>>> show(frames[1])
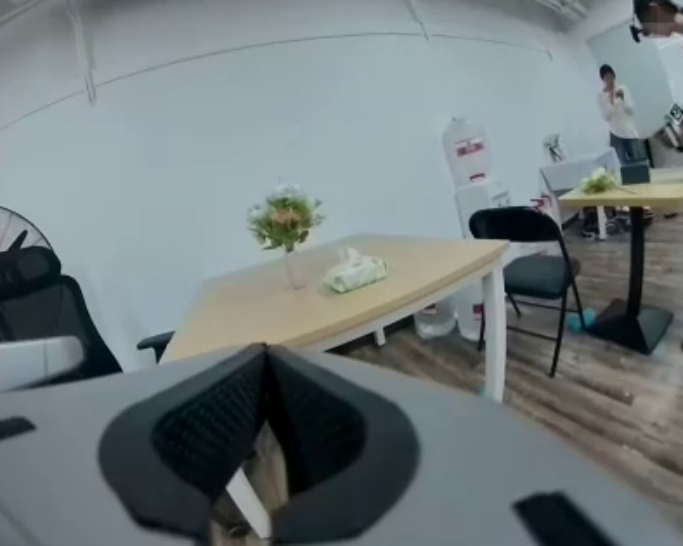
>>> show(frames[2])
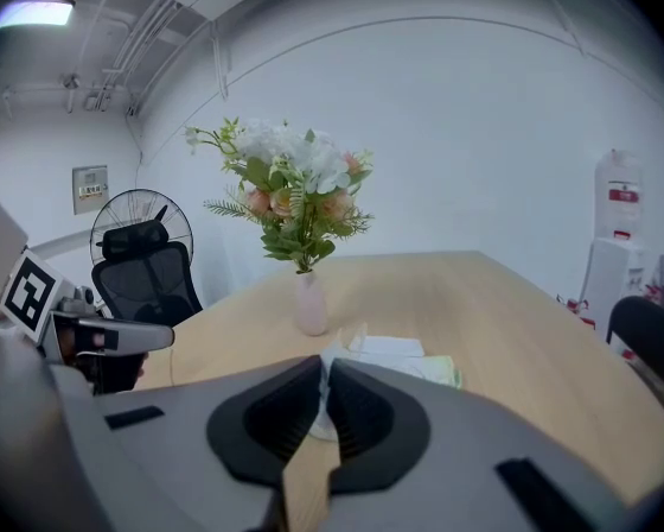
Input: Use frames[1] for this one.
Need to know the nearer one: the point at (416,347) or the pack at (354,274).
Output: pack at (354,274)
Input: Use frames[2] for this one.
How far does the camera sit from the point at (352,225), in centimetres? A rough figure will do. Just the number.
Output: 23
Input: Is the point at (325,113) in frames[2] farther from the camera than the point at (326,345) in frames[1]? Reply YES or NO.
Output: YES.
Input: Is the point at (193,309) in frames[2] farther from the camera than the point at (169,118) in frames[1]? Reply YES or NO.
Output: NO.
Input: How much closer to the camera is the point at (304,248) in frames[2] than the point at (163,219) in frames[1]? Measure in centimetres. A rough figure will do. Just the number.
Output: 94
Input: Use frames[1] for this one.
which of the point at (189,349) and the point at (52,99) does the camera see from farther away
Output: point at (52,99)
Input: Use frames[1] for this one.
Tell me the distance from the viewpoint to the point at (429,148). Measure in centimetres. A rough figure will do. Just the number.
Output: 178
